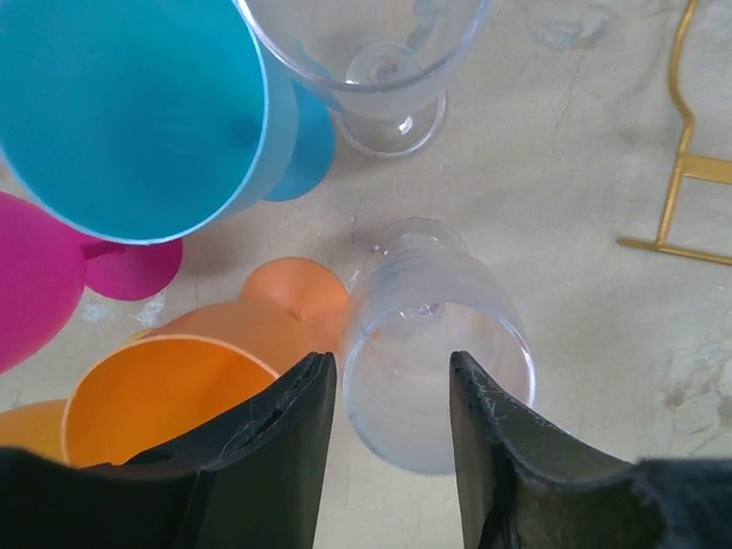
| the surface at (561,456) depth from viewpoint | 6.9 centimetres. |
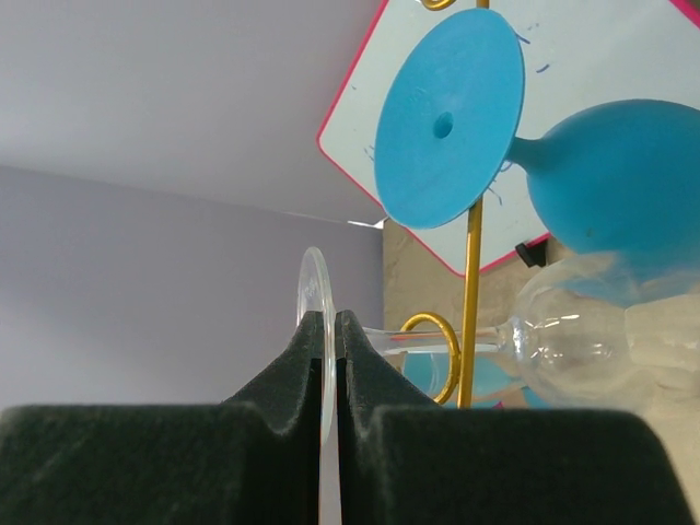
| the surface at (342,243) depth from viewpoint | 105.3 centimetres. |
